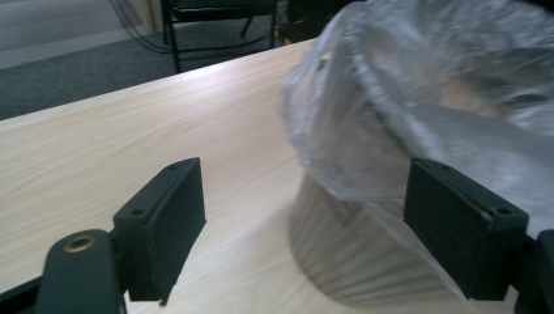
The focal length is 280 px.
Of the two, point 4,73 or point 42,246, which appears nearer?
point 42,246

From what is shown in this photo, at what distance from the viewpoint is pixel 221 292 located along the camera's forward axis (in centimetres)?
30.3

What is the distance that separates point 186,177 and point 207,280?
260 millimetres

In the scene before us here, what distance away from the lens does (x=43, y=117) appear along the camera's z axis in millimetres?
386

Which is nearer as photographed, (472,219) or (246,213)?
(472,219)

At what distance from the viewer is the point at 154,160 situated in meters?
0.38

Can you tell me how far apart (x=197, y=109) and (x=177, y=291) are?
0.848 feet

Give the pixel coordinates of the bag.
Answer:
[418,111]

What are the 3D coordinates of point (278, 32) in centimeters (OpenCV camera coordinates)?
(0.9, -74.5, 168.7)

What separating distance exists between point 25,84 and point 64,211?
1.30 m

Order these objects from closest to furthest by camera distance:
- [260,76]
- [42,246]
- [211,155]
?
[42,246], [211,155], [260,76]

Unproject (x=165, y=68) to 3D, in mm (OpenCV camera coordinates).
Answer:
(-560, -441, 1411)

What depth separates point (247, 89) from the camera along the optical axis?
480mm

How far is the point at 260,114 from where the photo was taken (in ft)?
1.49

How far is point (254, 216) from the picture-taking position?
0.36 m

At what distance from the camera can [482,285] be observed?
67mm

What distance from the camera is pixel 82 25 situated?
1388 mm

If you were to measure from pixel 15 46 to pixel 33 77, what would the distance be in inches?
6.87
